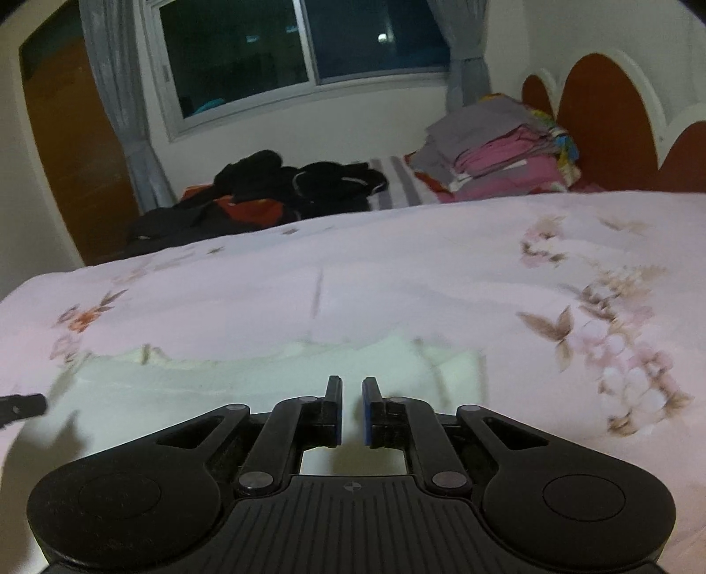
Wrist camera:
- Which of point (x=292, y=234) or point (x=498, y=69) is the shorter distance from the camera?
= point (x=292, y=234)
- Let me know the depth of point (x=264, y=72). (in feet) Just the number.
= 4.7
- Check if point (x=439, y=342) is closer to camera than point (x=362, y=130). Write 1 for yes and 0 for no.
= 1
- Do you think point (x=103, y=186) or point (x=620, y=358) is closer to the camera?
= point (x=620, y=358)
